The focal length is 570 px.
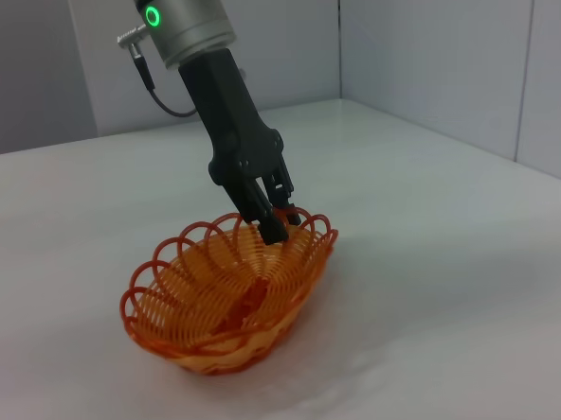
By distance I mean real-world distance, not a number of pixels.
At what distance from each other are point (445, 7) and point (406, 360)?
50.2cm

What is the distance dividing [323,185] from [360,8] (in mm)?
379

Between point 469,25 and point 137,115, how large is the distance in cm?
49.2

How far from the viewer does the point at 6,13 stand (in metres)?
0.961

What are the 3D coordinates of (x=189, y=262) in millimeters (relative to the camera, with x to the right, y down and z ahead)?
(-68, 39, 428)

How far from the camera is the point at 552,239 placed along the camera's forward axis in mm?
482

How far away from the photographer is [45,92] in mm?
996

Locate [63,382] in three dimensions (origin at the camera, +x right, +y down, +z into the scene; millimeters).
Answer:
(-133, 107, 358)

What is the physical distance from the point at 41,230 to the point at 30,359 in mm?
214

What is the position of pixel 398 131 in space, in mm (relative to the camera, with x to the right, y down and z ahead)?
(163, -110, 794)

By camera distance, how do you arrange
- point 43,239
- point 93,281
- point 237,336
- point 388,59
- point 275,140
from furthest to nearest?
point 388,59
point 43,239
point 93,281
point 275,140
point 237,336

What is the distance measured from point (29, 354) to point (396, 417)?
0.242 metres

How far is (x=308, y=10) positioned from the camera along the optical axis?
0.915 m

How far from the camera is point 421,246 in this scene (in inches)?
19.09

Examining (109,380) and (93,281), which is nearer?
(109,380)

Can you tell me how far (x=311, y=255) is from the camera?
41.7 centimetres

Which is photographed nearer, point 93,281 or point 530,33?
point 93,281

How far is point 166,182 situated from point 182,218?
0.111m

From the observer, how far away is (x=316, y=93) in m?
0.972

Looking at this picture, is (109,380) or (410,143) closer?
(109,380)

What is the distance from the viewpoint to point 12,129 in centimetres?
110.8

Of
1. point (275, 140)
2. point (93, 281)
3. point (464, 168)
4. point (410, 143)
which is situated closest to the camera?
point (275, 140)

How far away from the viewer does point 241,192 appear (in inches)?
15.89
